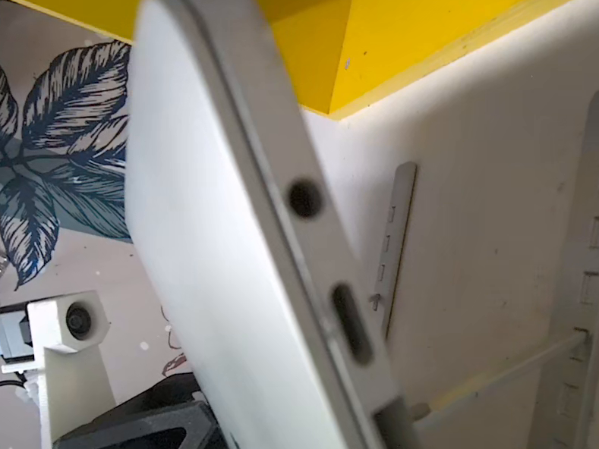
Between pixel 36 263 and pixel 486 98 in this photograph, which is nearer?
pixel 486 98

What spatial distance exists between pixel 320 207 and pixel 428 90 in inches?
10.19

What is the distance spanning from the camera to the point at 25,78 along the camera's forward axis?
74.8cm

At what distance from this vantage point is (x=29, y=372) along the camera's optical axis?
348 millimetres

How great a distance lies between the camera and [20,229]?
2.476 feet

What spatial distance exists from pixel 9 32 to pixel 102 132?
13.1cm

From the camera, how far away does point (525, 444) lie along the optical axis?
15.9 centimetres

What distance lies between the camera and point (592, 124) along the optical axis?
0.532 ft

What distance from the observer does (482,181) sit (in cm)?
22.7

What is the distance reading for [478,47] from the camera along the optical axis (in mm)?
258

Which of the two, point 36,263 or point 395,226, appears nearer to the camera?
point 395,226

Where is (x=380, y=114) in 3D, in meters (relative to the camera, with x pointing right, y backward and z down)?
(0.063, -0.384, -0.074)

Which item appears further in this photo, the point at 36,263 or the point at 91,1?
the point at 36,263

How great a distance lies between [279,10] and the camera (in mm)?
470

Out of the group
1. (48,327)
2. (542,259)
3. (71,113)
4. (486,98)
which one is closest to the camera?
(542,259)

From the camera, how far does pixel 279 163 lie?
0.072 metres

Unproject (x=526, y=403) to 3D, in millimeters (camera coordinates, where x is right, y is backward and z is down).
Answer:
(80, -163, 59)

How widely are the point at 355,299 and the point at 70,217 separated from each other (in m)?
0.747

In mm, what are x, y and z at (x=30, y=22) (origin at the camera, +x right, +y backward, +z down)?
(-297, -746, -214)

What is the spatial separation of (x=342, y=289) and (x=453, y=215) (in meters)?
0.190

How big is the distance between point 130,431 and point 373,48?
284 millimetres

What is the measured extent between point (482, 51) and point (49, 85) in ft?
2.060

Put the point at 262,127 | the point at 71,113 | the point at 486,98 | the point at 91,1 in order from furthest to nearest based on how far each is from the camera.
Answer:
the point at 71,113, the point at 91,1, the point at 486,98, the point at 262,127
